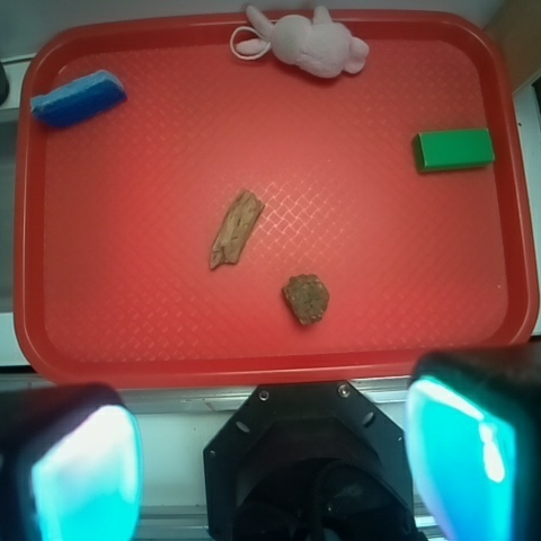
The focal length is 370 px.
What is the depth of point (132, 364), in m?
0.287
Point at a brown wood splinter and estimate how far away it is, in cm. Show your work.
Position in the image: (234, 230)
Edge pixels: (217, 267), (253, 193)
Apparent span = √((253 - 217)² + (267 - 193)²) = 82 px
Real span ≈ 6.5 cm
Depth = focal length · real span / apparent span = 370 · 6.5 / 82 = 29.3 cm
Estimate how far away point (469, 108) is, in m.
0.312
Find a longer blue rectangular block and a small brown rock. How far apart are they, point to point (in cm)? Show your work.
Longer blue rectangular block: at (78, 99), depth ≈ 28.8 cm
Small brown rock: at (306, 299), depth ≈ 28.2 cm
Difference across the image ≈ 24.2 cm
Depth difference = 28.8 - 28.2 = 0.6 cm
Distance = √(difference across the image² + depth difference²) = √(24.2² + 0.6²) = 24.2 cm
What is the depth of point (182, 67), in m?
0.309
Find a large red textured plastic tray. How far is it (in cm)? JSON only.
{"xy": [271, 338], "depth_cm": 29.2}
